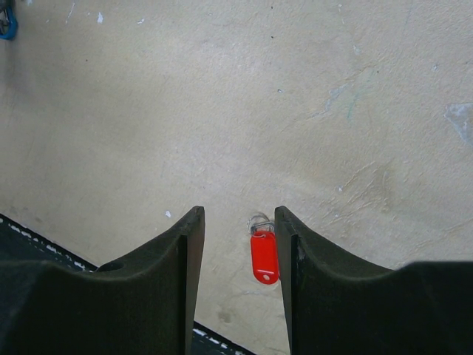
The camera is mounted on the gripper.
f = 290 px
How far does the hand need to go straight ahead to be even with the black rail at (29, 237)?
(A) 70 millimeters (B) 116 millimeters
A
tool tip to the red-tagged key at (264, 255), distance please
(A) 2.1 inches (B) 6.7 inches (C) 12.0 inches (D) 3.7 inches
D
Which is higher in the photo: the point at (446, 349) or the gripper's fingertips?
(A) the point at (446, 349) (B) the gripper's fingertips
B
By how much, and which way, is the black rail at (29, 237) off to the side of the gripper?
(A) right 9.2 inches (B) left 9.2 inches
B
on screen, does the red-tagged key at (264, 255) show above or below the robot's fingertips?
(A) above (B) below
B
